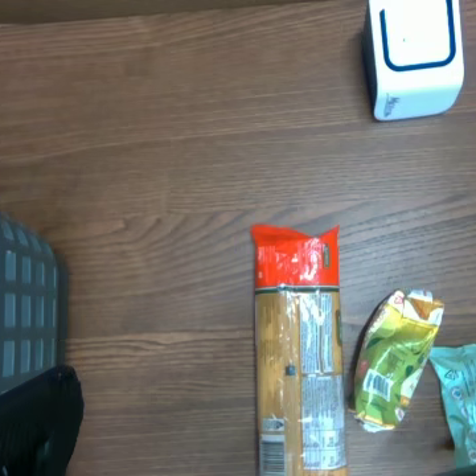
To be in line with the green packet located at (472,370), the fingertips should slide 0.171m right.
The remaining forward travel before the fingers are even with the green packet located at (472,370) is 0.252m.
